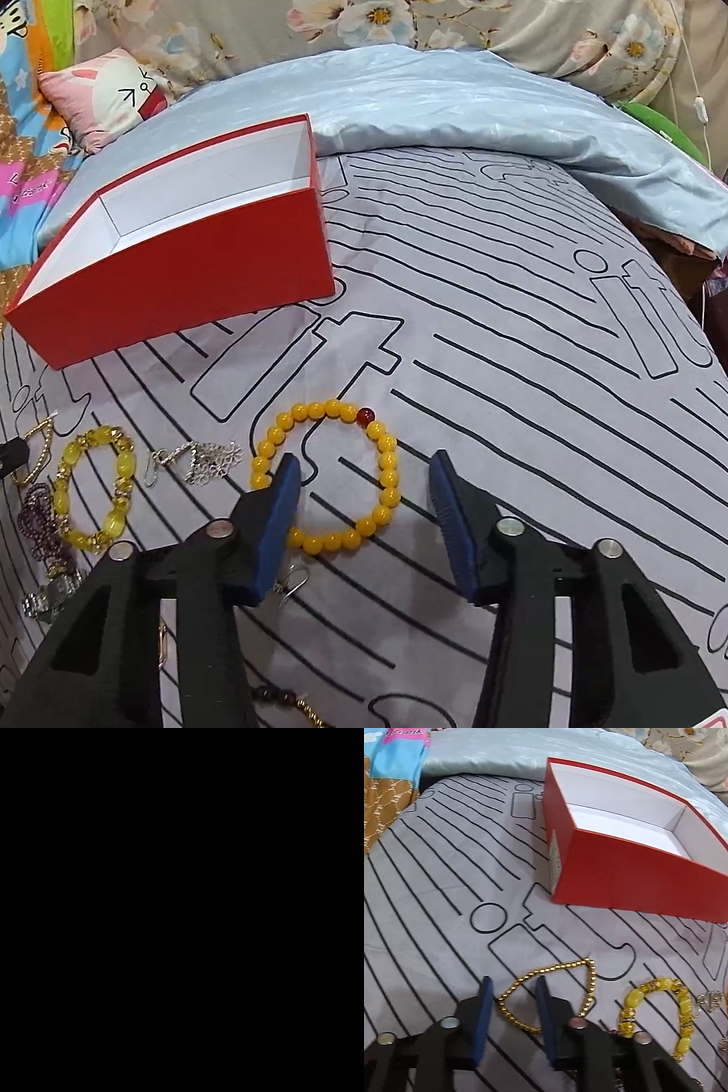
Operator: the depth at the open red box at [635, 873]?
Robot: Approx. 13.8 cm
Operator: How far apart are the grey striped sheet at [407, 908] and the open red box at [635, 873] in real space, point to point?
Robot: Approx. 16.5 cm
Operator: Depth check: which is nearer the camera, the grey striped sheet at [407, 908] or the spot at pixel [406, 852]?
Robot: The grey striped sheet at [407, 908]
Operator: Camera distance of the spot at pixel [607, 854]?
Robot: Approx. 12.5 cm
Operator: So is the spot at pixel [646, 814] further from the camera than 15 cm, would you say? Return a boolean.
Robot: True
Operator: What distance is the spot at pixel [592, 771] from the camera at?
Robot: Approx. 23.6 cm
